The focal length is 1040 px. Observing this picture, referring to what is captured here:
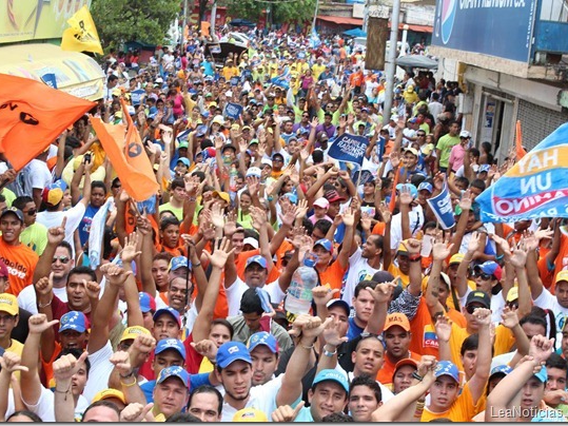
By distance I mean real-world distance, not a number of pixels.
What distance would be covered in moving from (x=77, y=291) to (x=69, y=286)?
3.2 inches

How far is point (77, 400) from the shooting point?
5.70 meters

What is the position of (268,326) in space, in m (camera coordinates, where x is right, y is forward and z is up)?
(-0.10, 6.86, -0.75)

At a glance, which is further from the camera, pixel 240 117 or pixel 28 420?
pixel 240 117

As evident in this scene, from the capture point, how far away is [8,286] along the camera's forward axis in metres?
7.33

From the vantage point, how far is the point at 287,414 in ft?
15.7

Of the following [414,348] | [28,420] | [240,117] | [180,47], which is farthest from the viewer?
[180,47]

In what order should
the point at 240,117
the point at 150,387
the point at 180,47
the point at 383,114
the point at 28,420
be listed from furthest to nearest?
the point at 180,47 > the point at 383,114 > the point at 240,117 > the point at 150,387 > the point at 28,420

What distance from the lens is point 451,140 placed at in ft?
52.4

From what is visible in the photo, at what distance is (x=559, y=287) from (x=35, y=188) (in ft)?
17.9

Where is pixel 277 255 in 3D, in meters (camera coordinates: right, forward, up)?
(-0.05, 9.01, -0.37)

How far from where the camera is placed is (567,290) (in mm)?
7303

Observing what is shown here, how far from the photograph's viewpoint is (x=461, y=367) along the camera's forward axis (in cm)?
651

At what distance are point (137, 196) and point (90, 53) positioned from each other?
47.3ft

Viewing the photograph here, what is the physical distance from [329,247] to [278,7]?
194 feet

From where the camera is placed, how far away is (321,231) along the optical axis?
9.19m

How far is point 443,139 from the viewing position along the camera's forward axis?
16.1m

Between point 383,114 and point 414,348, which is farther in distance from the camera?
point 383,114

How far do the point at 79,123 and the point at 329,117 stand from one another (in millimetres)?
4919

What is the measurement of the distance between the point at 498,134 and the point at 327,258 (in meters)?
12.0

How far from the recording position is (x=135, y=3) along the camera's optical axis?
28.3 meters

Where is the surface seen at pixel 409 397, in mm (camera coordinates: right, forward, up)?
(630, 5224, -924)

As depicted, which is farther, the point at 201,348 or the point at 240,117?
the point at 240,117
